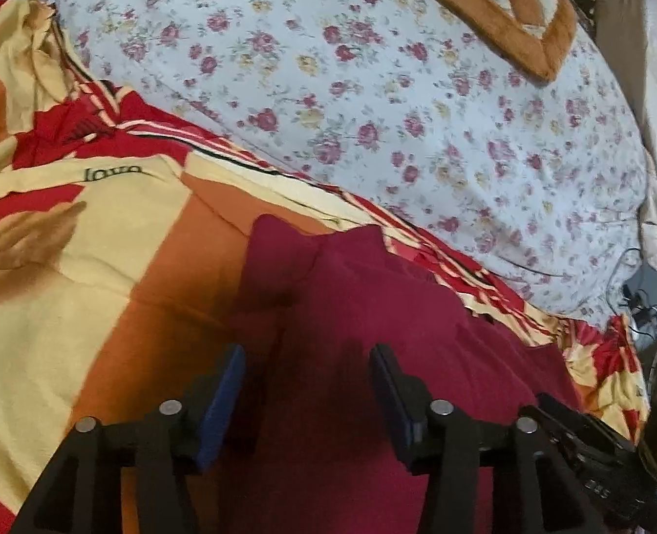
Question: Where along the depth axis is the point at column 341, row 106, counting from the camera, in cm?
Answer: 29.7 cm

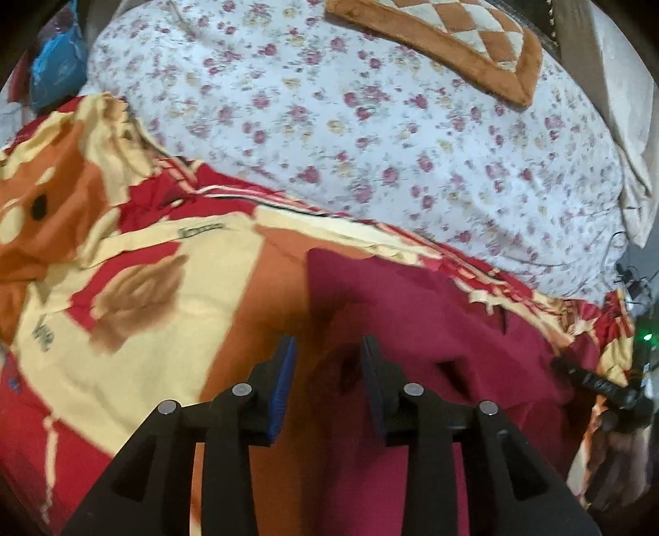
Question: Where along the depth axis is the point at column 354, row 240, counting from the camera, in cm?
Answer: 32.8 cm

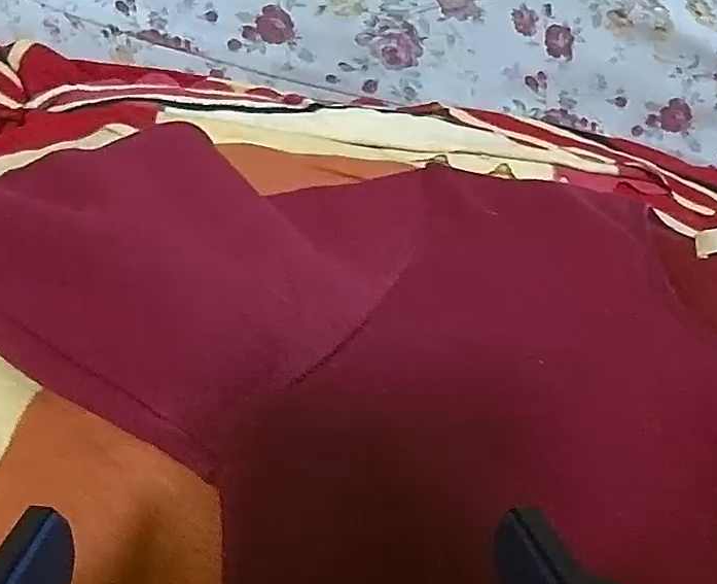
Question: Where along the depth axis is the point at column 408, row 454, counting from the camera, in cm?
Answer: 16.3 cm

